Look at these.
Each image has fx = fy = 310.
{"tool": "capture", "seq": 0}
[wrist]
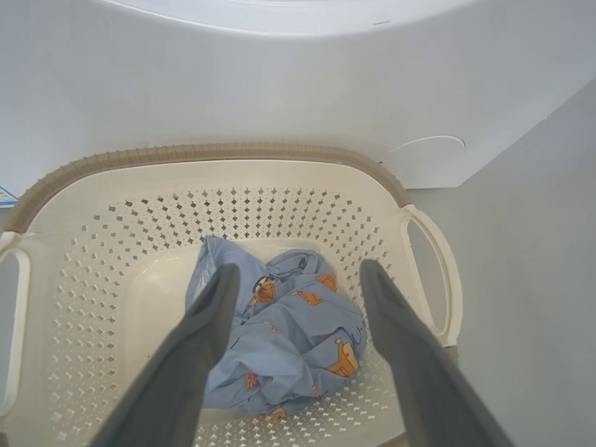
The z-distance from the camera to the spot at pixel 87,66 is 16.4 cm.
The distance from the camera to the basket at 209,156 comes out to 23.5 cm.
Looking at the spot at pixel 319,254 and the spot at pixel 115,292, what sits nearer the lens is the spot at pixel 115,292.
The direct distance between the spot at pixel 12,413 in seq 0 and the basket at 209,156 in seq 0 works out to 19.2 cm.
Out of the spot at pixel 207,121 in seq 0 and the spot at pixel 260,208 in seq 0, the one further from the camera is the spot at pixel 260,208 in seq 0.
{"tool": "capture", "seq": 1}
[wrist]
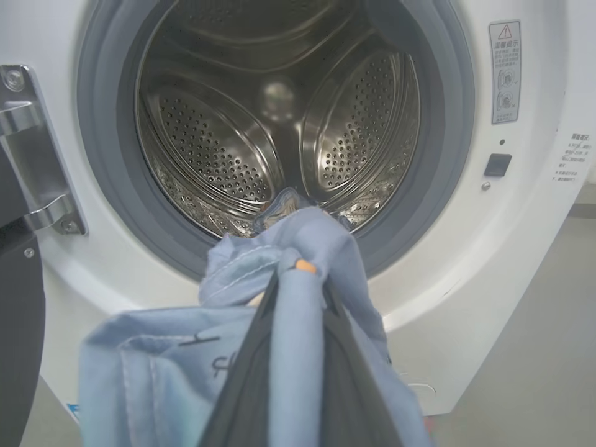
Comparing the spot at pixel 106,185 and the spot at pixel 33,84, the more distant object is the spot at pixel 106,185.
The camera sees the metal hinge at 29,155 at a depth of 22.8 cm.
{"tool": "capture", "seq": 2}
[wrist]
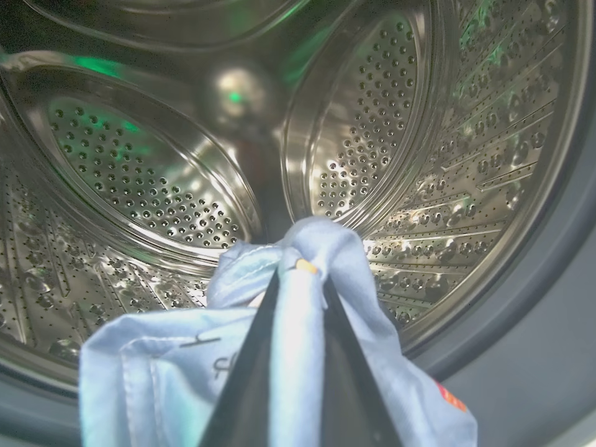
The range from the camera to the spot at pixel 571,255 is 12.7 cm.
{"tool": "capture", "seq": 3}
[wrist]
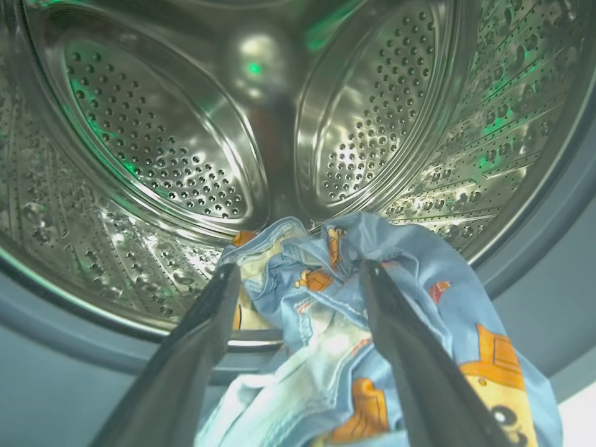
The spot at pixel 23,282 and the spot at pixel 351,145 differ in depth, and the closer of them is the spot at pixel 23,282.
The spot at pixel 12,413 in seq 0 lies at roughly 16.0 cm from the camera.
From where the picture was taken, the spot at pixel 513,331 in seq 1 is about 68.7 cm away.
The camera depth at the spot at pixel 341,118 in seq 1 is 58.3 cm.
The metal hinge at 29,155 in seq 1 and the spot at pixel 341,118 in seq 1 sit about 48.2 cm from each other.
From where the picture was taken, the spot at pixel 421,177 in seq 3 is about 39.6 cm away.
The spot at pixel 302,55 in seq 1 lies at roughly 50.3 cm from the camera.
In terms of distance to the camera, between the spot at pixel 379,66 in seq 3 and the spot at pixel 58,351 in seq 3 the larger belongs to the spot at pixel 379,66 in seq 3.
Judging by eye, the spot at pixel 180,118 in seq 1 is 56.4 cm from the camera.
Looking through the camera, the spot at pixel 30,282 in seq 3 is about 15.2 cm away.
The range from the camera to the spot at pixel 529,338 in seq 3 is 14.0 cm.
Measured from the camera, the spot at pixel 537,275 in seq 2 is 14.0 cm away.
